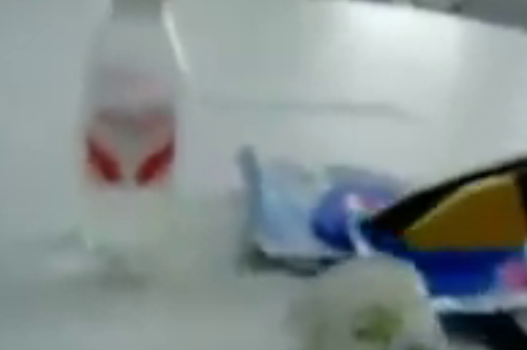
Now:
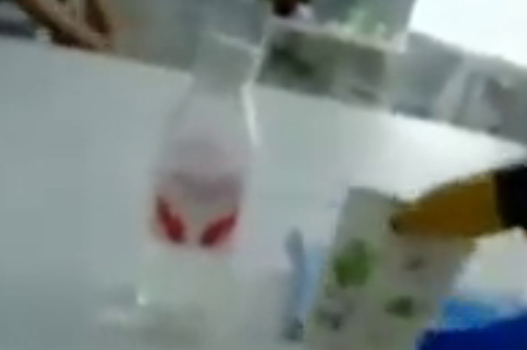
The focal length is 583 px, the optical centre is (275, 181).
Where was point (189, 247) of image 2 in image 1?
[127, 186]
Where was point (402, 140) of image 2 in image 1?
[358, 30]
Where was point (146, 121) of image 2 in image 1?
[88, 42]
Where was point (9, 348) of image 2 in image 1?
out of view
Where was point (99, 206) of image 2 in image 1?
[42, 144]
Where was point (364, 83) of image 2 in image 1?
out of view
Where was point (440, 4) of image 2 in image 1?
out of view
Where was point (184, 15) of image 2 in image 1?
out of view
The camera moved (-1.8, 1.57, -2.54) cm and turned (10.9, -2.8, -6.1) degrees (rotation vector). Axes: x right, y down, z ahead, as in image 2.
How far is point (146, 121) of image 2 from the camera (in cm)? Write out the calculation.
In image 1: (88, 42)
Lens distortion: too large to triangulate
Depth by eye ≈ 74.7 cm
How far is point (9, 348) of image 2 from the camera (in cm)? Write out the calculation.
In image 1: out of view, so can't triangulate
Depth by eye ≈ 28.8 cm
